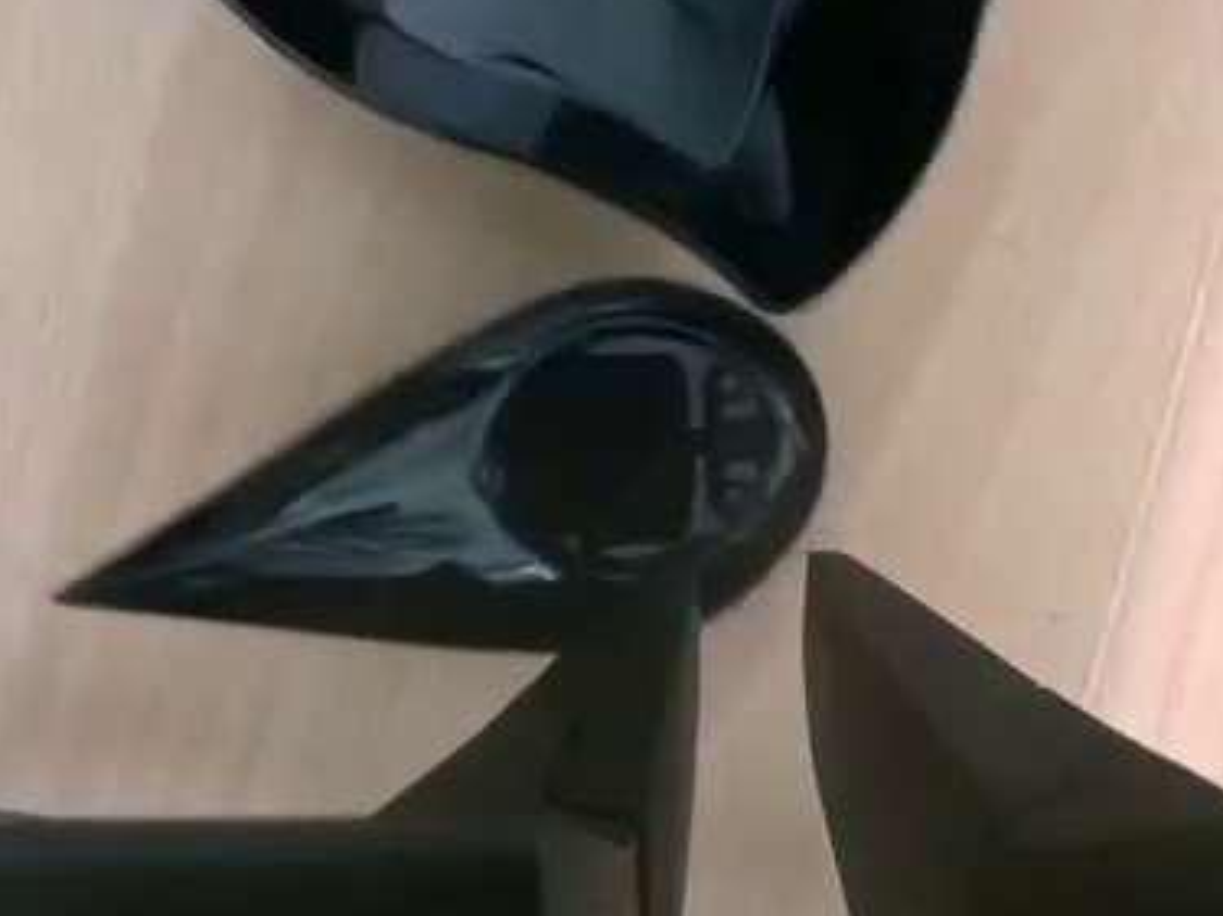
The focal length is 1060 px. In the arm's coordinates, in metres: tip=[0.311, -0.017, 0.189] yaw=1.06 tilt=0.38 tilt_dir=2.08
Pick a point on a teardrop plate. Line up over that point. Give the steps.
Teardrop plate: at (507, 471)
Where the gripper would land: (655, 526)
Offset right in the picture: about -0.023 m
Offset up in the picture: about 0.011 m
Picture right, in the arm's axes = (cos(yaw), sin(yaw)) = (cos(1.06), sin(1.06)) = (0.489, 0.872)
Picture up, in the arm's axes = (-sin(yaw), cos(yaw)) = (-0.872, 0.489)
Move = offset right * picture right + offset up * picture up = -0.023 * (0.489, 0.872) + 0.011 * (-0.872, 0.489) = (-0.021, -0.015) m
Goal = tip + move = (0.311, -0.017) + (-0.021, -0.015) = (0.290, -0.032) m
Length of the move = sqrt((-0.021)^2 + (-0.015)^2) = 0.026 m
Lined up before the move (within 0.02 m)? 0.026 >= 0.02, so no
